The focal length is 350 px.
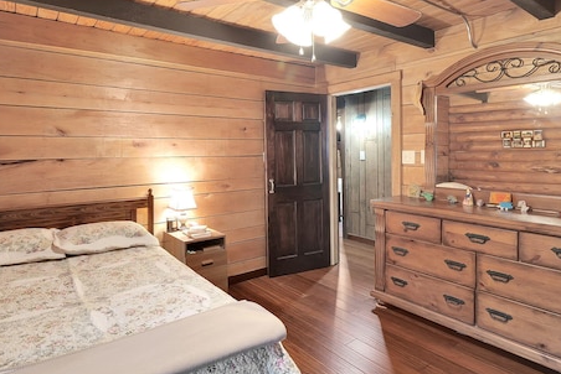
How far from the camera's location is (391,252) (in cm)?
307

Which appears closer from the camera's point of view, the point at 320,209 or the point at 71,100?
the point at 71,100

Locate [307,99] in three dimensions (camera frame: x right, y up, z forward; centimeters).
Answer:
(29, 102, 399)

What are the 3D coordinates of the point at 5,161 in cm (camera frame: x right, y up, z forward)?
(-208, 19, 247)

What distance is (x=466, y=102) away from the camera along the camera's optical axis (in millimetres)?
3032

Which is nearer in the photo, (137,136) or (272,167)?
(137,136)

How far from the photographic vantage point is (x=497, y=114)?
9.40 ft

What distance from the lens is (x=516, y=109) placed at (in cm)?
275

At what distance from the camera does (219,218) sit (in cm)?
362

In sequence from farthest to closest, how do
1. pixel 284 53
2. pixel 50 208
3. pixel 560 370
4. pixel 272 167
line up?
pixel 272 167 > pixel 284 53 > pixel 50 208 > pixel 560 370

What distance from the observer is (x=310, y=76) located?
4.17 m

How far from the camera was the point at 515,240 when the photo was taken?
2367 mm

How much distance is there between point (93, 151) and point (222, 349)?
2.26 metres

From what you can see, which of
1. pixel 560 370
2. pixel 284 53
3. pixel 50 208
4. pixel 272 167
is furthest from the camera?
pixel 272 167

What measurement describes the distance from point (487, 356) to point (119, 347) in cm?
238

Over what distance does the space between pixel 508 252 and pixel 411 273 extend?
2.41 ft

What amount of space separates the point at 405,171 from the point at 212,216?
6.46ft

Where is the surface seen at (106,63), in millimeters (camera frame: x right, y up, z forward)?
(-1512, 1070, 2831)

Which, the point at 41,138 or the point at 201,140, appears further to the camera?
the point at 201,140

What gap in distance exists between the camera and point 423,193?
10.6 feet

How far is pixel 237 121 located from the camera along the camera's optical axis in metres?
3.67

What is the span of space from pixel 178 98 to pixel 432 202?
2.49 m

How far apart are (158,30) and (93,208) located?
153 cm
